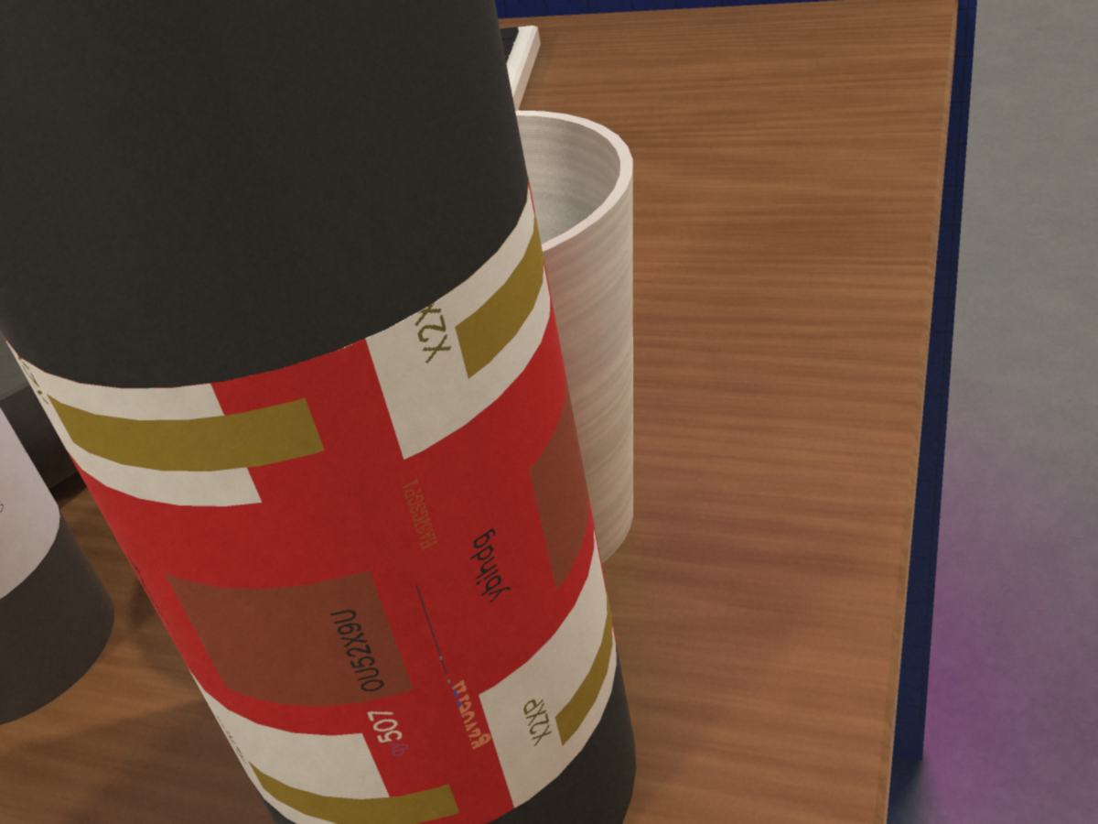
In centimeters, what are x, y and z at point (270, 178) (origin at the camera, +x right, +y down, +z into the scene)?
(-3.4, -2.8, 13.8)

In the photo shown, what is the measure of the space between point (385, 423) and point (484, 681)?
0.062 metres

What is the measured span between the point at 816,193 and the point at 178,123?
0.385 m

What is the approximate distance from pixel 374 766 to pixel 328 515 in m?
0.062

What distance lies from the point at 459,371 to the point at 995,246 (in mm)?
1707

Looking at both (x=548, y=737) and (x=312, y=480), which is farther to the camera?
(x=548, y=737)

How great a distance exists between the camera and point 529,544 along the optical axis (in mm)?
196

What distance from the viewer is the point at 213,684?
0.675 ft

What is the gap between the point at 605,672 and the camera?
0.782ft

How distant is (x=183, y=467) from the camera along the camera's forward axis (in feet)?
0.535

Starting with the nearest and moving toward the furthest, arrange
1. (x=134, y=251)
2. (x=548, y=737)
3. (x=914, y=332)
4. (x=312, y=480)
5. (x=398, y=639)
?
1. (x=134, y=251)
2. (x=312, y=480)
3. (x=398, y=639)
4. (x=548, y=737)
5. (x=914, y=332)

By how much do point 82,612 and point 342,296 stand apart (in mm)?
218

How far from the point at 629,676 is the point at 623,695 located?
0.036m

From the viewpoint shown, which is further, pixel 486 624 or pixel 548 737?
pixel 548 737

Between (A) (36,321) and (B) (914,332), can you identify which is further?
(B) (914,332)

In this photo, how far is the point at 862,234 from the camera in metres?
0.446

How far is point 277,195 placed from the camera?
5.48 inches

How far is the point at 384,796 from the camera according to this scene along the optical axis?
0.213 m

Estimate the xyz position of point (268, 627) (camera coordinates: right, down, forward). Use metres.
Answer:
(-0.046, 0.035, 0.184)

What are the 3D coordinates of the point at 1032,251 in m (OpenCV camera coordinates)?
(0.723, -0.240, 1.685)

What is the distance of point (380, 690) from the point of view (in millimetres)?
194

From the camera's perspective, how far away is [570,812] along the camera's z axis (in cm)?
23.9

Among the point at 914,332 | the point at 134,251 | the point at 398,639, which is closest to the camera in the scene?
the point at 134,251
